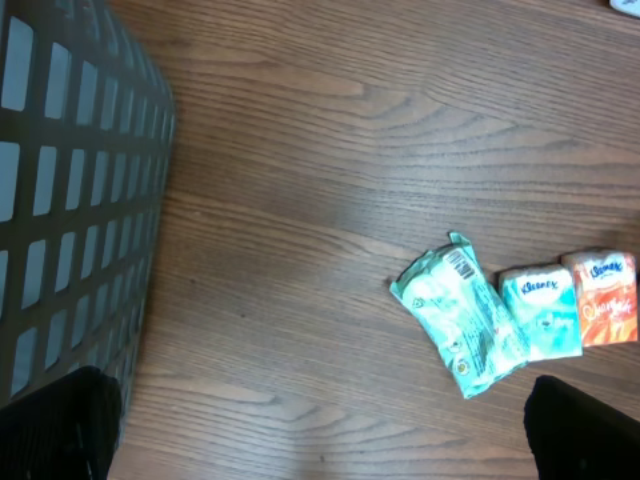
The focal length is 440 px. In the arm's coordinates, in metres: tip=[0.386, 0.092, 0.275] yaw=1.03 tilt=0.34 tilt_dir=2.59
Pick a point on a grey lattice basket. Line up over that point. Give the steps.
Grey lattice basket: at (75, 124)
Spot straight below the gripper: (316, 242)
Error right in the image: about -0.098 m
Error up in the image: about 0.070 m
Image right, in the arm's axes = (cos(yaw), sin(yaw)) = (cos(1.03), sin(1.03)) = (0.515, 0.857)
Image up, in the arm's axes = (-sin(yaw), cos(yaw)) = (-0.857, 0.515)
Move = error right * image right + error up * image up = -0.098 * (0.515, 0.857) + 0.070 * (-0.857, 0.515) = (-0.110, -0.048) m
Target = tip + move = (0.386, 0.092) + (-0.110, -0.048) = (0.276, 0.044) m
Distance to move = sqrt((-0.110)^2 + (-0.048)^2) = 0.120 m
Lined up before the move (within 0.02 m)? 0.120 >= 0.02, so no
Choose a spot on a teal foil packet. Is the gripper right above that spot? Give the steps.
Teal foil packet: at (443, 291)
Spot straight below the gripper: (316, 242)
Error right in the image: about 0.105 m
Error up in the image: about -0.036 m
Image right, in the arm's axes = (cos(yaw), sin(yaw)) = (cos(1.03), sin(1.03)) = (0.515, 0.857)
Image up, in the arm's axes = (-sin(yaw), cos(yaw)) = (-0.857, 0.515)
Move = error right * image right + error up * image up = 0.105 * (0.515, 0.857) + (-0.036) * (-0.857, 0.515) = (0.085, 0.071) m
Target = tip + move = (0.386, 0.092) + (0.085, 0.071) = (0.471, 0.163) m
Distance to move = sqrt(0.085^2 + 0.071^2) = 0.111 m
Lined up (within 0.02 m)? 0.111 >= 0.02, so no
